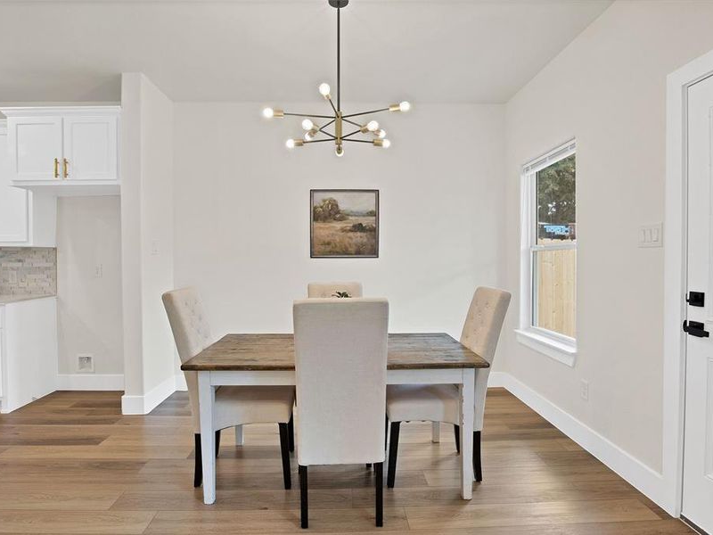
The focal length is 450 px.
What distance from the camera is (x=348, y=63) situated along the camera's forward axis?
11.3 ft

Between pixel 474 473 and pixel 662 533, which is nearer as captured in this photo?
pixel 662 533

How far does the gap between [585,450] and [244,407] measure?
217 cm

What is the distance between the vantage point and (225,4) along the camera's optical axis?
8.67ft

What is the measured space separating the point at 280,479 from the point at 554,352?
84.7 inches

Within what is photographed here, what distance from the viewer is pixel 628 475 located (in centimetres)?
249

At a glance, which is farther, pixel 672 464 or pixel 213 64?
pixel 213 64

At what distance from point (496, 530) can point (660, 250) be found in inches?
62.0

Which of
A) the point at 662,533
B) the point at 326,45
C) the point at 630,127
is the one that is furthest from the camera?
the point at 326,45

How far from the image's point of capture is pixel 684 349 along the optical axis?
84.0 inches

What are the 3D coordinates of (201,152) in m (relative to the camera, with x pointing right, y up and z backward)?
(-1.48, 1.09, -4.25)

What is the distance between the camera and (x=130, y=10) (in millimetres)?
2692

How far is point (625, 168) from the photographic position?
100 inches

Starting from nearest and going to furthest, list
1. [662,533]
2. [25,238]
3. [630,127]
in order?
[662,533] → [630,127] → [25,238]

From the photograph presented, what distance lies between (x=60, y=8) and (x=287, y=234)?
2.34 m

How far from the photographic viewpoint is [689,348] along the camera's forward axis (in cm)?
211

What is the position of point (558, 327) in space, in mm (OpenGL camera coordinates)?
(1587, -474, -3568)

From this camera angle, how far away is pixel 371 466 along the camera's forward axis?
8.79 feet

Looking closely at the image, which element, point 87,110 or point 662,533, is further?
point 87,110

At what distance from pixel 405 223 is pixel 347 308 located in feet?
8.41

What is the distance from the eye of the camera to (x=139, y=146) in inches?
141

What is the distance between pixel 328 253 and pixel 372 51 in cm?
182

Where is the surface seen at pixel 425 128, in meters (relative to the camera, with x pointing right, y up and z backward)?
(0.67, 1.34, -4.36)
